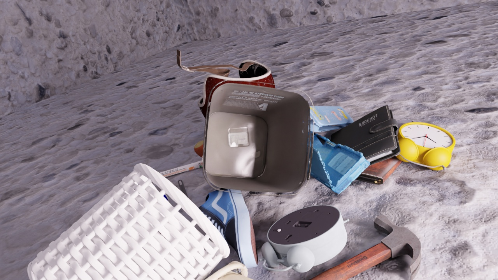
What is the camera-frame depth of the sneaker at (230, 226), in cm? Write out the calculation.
Edge pixels: (206, 198), (257, 264)
True span parallel to the image plane ≈ 14.9 cm
Span in pixels = √((257 − 206)² + (264 − 198)²) = 83 px
Focal length ≈ 360 px
Depth = focal length × true span ÷ span in pixels = 360 × 14.9 ÷ 83 = 64.6 cm
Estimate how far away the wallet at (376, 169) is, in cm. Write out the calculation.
Edge pixels: (357, 179), (401, 161)
True span parallel to the image plane ≈ 10.1 cm
Span in pixels = √((401 − 357)² + (179 − 161)²) = 48 px
Depth = focal length × true span ÷ span in pixels = 360 × 10.1 ÷ 48 = 75.8 cm
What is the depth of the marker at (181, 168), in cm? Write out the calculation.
Edge pixels: (162, 175), (202, 163)
True span parallel to the image plane ≈ 11.2 cm
Span in pixels = √((202 − 162)² + (175 − 163)²) = 42 px
Depth = focal length × true span ÷ span in pixels = 360 × 11.2 ÷ 42 = 96.0 cm
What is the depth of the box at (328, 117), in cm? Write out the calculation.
Edge pixels: (313, 123), (353, 120)
True span parallel to the image plane ≈ 10.2 cm
Span in pixels = √((353 − 313)² + (123 − 120)²) = 40 px
Depth = focal length × true span ÷ span in pixels = 360 × 10.2 ÷ 40 = 91.8 cm
